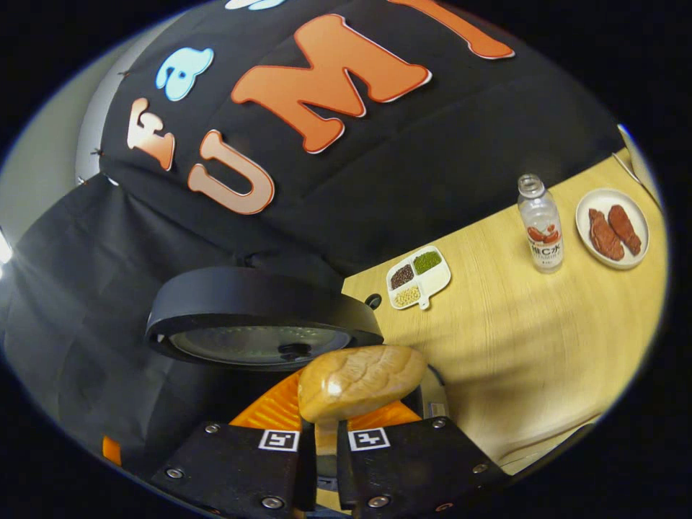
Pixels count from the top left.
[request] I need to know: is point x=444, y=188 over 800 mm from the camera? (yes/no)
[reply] No.
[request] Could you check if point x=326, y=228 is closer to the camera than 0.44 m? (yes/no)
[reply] No.
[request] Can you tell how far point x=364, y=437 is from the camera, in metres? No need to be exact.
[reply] Roughly 0.06 m.
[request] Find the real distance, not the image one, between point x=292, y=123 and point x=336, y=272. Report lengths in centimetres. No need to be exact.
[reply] Roughly 57 cm.
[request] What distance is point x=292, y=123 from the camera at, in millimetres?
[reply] Roughly 428 mm.
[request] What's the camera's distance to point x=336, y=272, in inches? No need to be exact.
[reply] Roughly 33 in.
